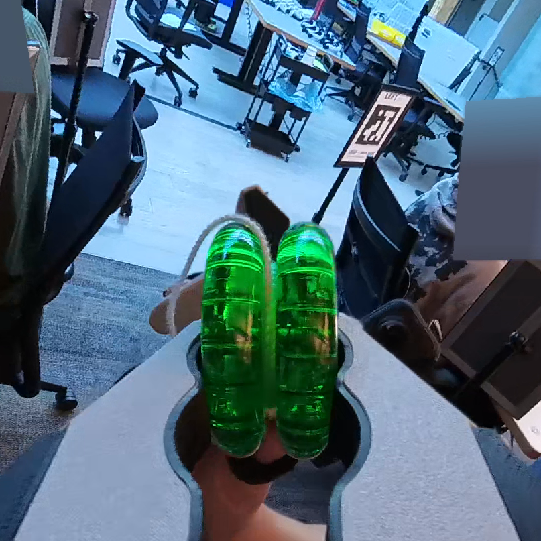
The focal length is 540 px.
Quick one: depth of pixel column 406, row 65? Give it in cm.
512.2 centimeters
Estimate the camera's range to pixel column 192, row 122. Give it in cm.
419.3 centimeters
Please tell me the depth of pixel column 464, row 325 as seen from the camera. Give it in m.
1.203 meters
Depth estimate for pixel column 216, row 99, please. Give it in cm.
487.7 centimeters
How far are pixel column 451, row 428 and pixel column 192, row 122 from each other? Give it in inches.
168.2 inches
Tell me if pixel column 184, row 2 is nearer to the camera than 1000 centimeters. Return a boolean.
True
